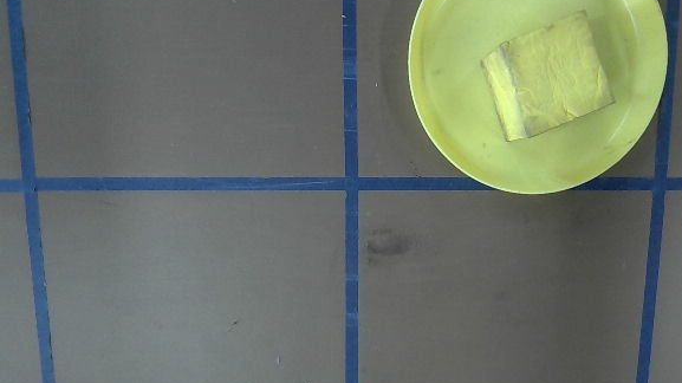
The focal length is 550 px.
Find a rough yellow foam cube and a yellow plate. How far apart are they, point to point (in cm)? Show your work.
Rough yellow foam cube: at (545, 76), depth: about 34.2 cm
Yellow plate: at (463, 18), depth: about 39.2 cm
Difference across the image: about 7.3 cm
Depth difference = 39.2 - 34.2 = 5.0 cm
Distance = sqrt(difference across the image^2 + depth difference^2) = sqrt(7.3^2 + 5.0^2) = 8.8 cm
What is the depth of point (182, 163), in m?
0.41
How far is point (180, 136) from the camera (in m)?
0.41
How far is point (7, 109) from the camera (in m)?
0.40
